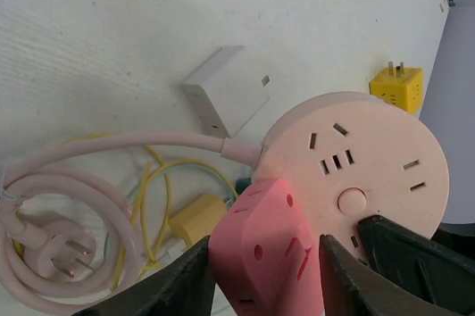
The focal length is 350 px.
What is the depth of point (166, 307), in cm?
8.1
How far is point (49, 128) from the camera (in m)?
0.205
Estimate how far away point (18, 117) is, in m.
0.192
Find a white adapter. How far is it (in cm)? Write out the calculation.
Location: (226, 91)
Opposite edges: (198, 117), (258, 65)
Size in the image = sqrt((258 - 198)^2 + (117 - 65)^2) = 79 px
True size ≈ 6.6 cm
Depth = focal length * true size / size in the image = 350 * 6.6 / 79 = 29.2 cm
